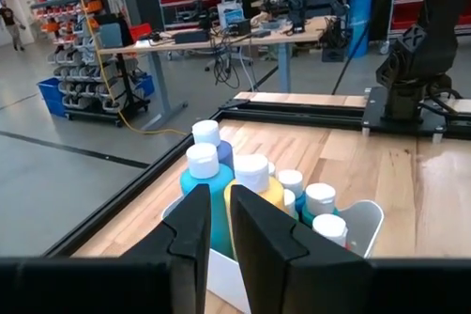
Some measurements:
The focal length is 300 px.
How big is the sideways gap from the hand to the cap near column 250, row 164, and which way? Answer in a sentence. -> That's 3.4 centimetres to the right.
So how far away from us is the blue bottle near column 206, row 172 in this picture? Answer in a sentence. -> It's about 26.8 centimetres away.
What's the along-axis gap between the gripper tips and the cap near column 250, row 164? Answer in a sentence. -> I'd say 12.3 centimetres.
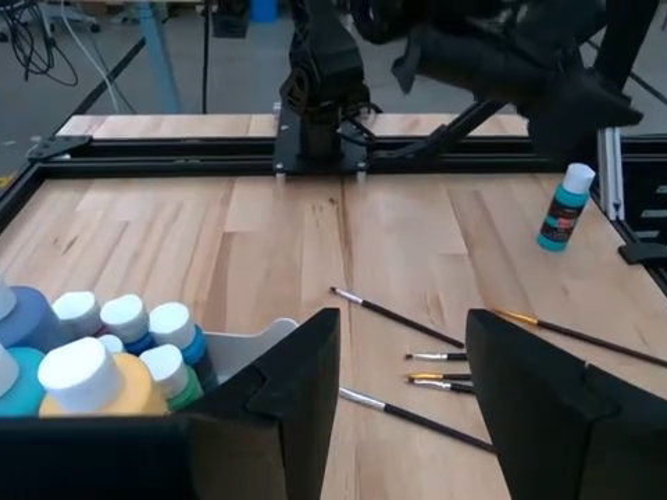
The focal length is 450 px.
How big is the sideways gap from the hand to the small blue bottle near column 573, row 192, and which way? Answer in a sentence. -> That's 20.4 centimetres to the right.
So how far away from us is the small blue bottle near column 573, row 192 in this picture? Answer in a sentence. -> It's about 46.4 centimetres away.
